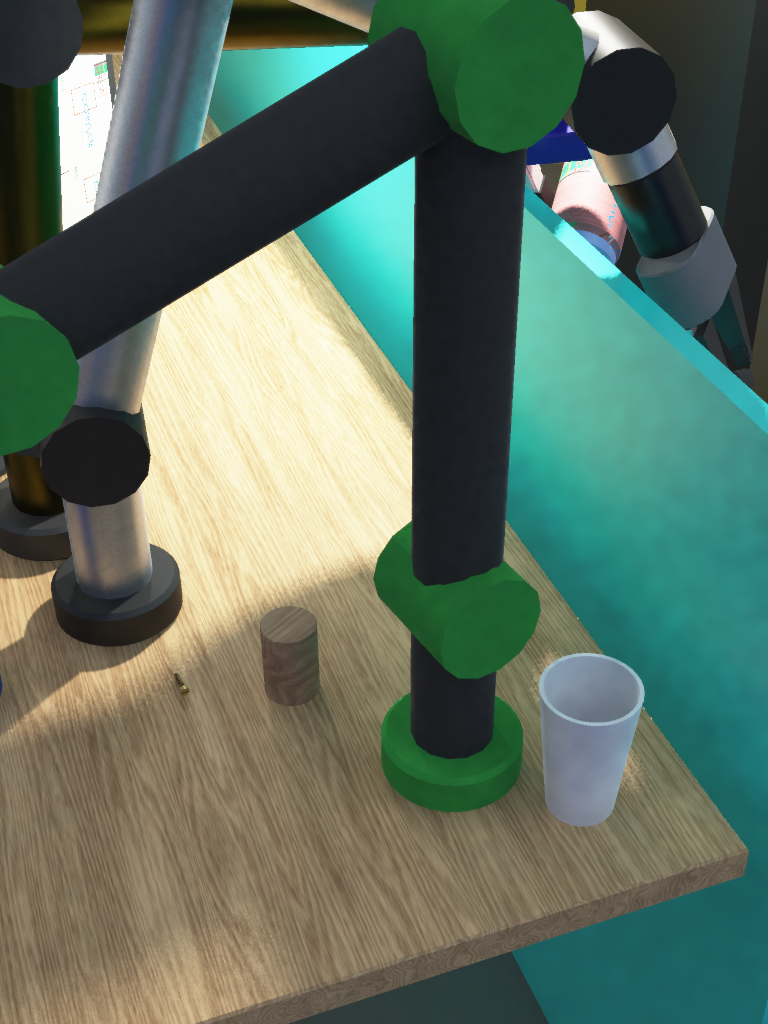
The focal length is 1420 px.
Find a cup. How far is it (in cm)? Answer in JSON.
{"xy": [582, 746], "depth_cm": 93.7}
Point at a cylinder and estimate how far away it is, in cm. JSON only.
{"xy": [290, 655], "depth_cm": 106.2}
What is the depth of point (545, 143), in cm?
124.1
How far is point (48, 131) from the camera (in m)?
1.06
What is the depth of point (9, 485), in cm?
123.8
